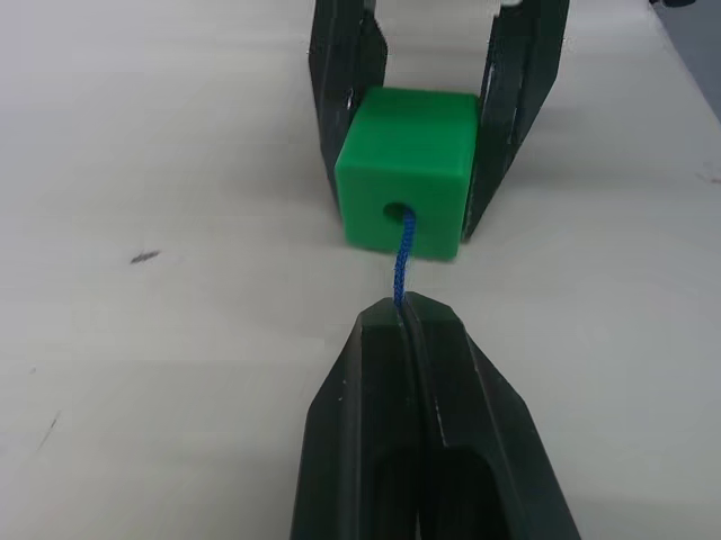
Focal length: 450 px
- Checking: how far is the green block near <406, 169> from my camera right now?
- The green block near <406, 169> sits about 9.9 cm away.
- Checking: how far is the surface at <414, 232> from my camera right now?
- The surface at <414, 232> sits about 11.0 cm away.
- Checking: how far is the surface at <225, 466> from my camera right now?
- The surface at <225, 466> sits about 9.1 cm away.
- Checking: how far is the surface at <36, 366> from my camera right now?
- The surface at <36, 366> sits about 10.9 cm away.
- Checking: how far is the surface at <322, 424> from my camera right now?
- The surface at <322, 424> sits about 6.3 cm away.
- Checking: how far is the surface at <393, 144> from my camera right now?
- The surface at <393, 144> sits about 10.4 cm away.
